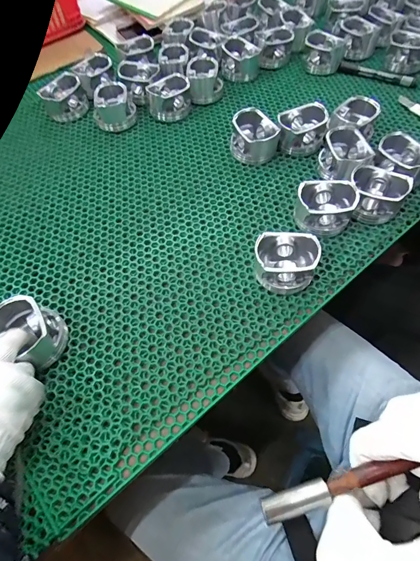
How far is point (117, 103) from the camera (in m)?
0.55
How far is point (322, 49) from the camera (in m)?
0.60
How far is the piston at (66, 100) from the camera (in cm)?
59.3
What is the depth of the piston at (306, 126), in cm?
52.0
